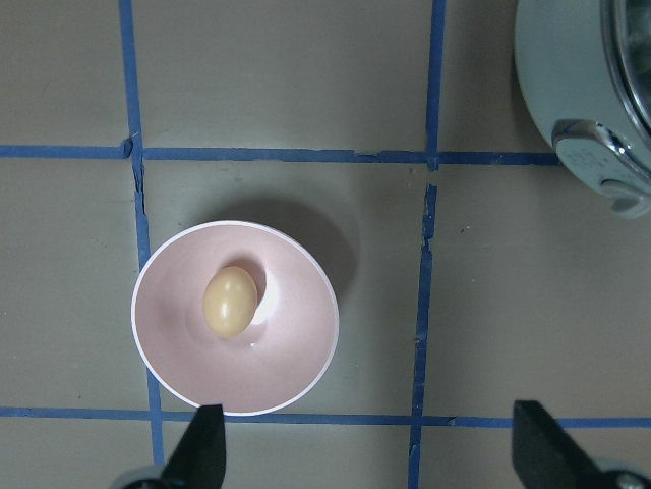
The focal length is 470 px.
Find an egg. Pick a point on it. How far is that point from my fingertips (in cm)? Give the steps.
Where the fingertips would meet: pixel (364, 415), depth ≈ 16.0 cm
Egg: pixel (231, 290), depth ≈ 36.8 cm
Forward = object depth - fingertip depth = 36.8 - 16.0 = 20.8 cm
Right of the fingertips ≈ -8.8 cm
Down from the fingertips ≈ -2.3 cm
Distance = √(forward² + right² + down²) = √(20.8² + (-8.8)² + (-2.3)²) = 22.7 cm
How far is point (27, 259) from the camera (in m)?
0.41
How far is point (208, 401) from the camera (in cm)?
35.8
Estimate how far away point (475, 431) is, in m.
0.44
